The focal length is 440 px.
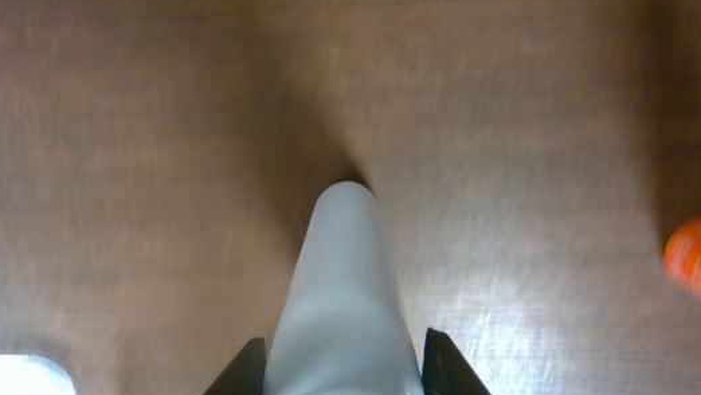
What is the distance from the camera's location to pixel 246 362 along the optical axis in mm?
79

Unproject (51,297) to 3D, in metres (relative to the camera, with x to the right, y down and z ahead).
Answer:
(-0.127, 0.043, 0.176)

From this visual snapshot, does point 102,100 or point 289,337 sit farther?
point 102,100

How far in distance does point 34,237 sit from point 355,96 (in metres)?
0.141

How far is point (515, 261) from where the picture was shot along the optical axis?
0.580ft

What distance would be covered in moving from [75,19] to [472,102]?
0.142 meters

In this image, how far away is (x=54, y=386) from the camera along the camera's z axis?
190mm

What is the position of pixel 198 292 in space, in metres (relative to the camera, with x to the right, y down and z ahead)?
(-0.064, 0.039, 0.178)

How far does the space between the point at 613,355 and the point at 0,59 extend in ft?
0.881

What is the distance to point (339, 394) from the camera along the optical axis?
7.0 cm

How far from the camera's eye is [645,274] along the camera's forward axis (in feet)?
0.591

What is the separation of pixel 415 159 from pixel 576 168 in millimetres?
60

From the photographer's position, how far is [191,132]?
0.158 m

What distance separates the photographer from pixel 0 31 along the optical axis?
0.145 m

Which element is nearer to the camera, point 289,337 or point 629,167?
point 289,337

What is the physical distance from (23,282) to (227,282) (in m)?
0.087

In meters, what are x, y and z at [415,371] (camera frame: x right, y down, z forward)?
(0.012, 0.033, 0.082)

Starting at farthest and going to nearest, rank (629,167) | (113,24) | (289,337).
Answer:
(629,167)
(113,24)
(289,337)

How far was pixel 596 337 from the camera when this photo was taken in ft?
0.619

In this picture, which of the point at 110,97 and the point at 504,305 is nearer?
the point at 110,97

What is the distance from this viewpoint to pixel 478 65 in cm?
15.4

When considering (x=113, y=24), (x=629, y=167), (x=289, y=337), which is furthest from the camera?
(x=629, y=167)
